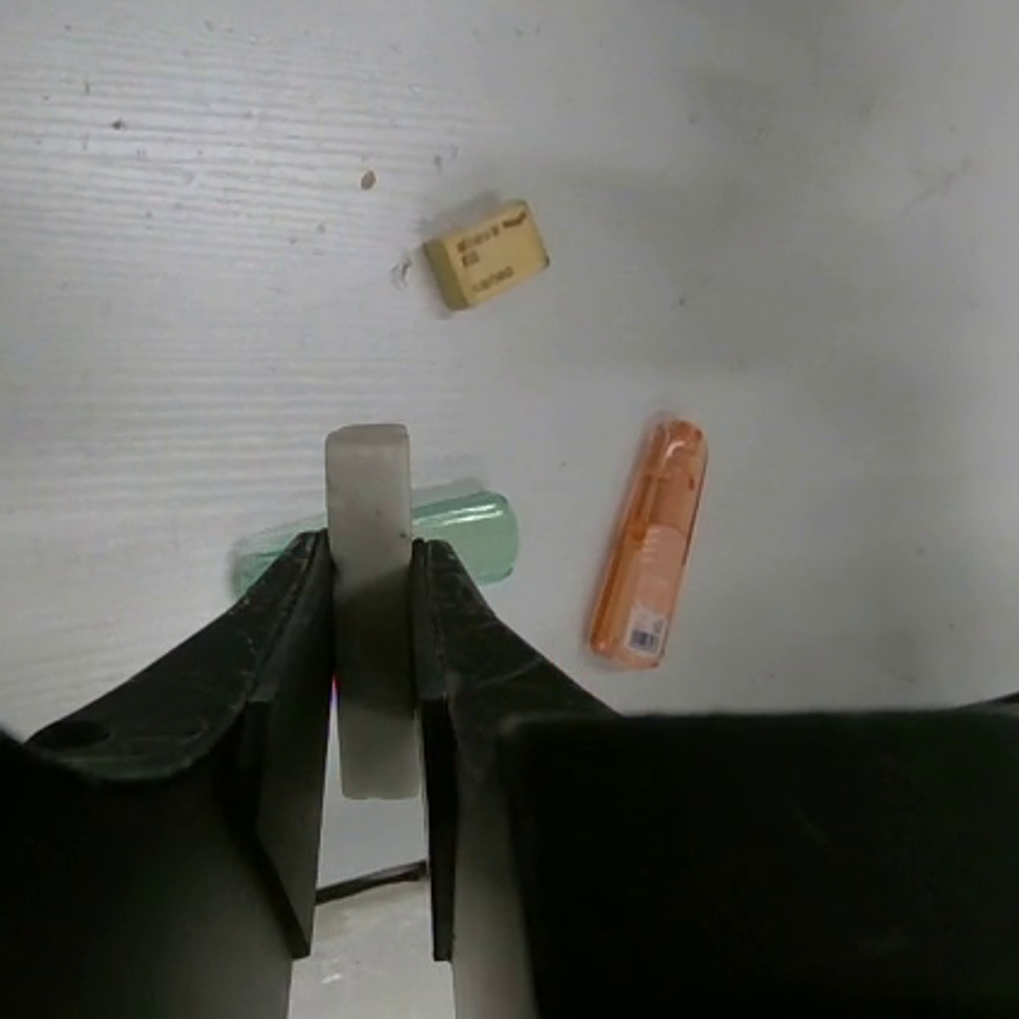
the orange tube tip-to-tip length = 8.5 cm
the yellow eraser camera distance = 27.8 cm
the yellow eraser width = 2.0 cm
